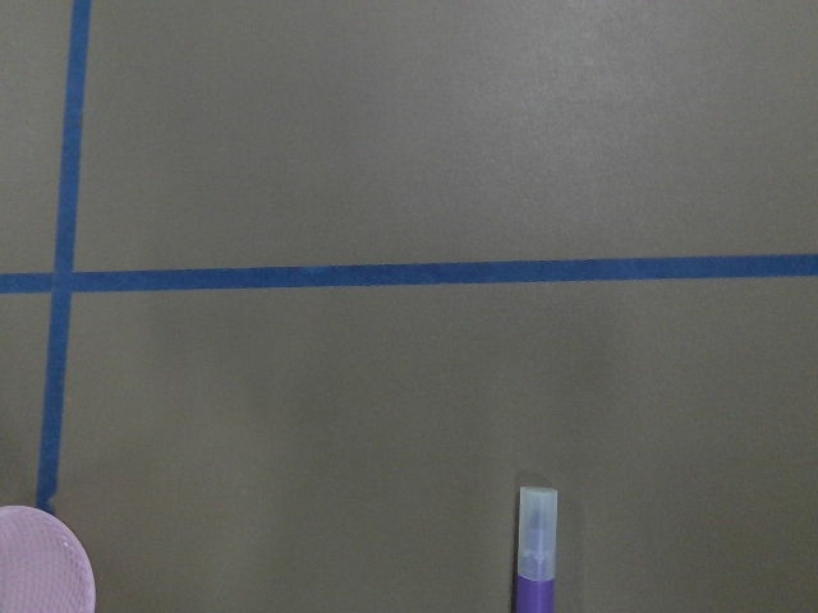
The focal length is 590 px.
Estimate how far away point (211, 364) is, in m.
0.278
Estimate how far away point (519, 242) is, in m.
0.273
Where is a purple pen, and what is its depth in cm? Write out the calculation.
Position in the image: (538, 501)
Opposite edges: (517, 549), (554, 550)
Span in pixels = √((554 - 517)² + (550 - 549)²) = 37 px
Actual span ≈ 1.5 cm
Distance = focal length · actual span / span in pixels = 590 · 1.5 / 37 = 23.9 cm
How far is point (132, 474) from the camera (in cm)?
27.5
